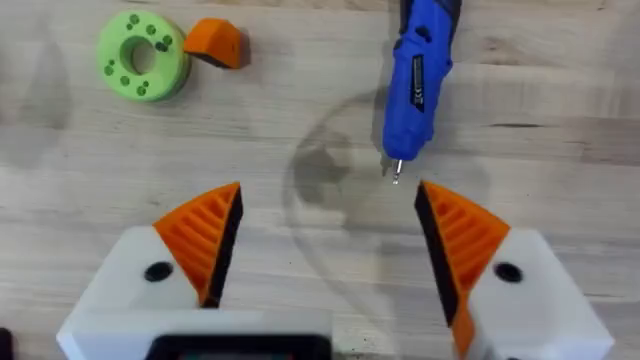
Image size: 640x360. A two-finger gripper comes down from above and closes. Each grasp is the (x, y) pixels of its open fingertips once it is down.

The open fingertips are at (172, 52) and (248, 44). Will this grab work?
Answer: Yes

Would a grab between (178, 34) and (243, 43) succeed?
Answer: Yes

